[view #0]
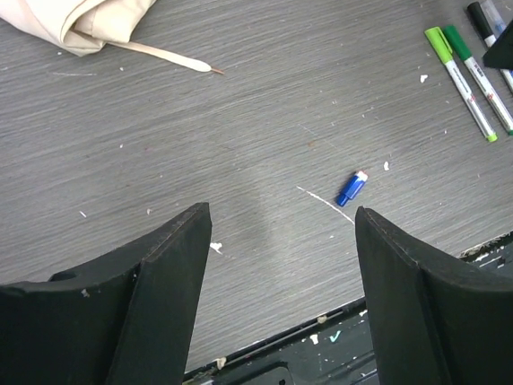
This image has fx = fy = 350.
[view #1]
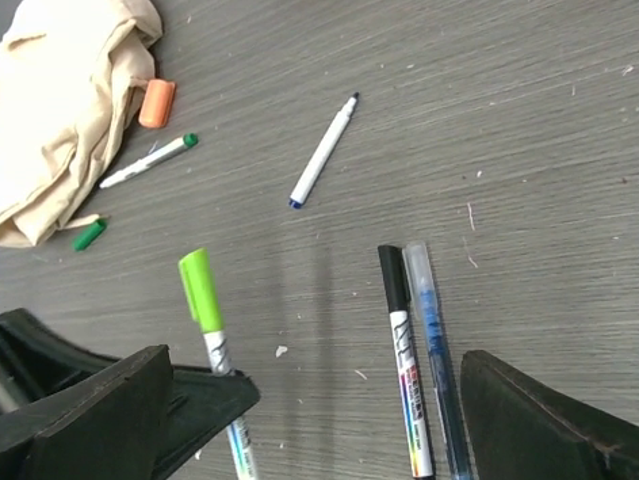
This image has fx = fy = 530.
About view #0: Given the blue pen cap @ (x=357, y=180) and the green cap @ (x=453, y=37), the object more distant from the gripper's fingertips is the green cap.
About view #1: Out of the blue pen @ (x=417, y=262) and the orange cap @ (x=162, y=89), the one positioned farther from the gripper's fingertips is the orange cap.
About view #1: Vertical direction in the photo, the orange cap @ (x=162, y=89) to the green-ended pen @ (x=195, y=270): down.
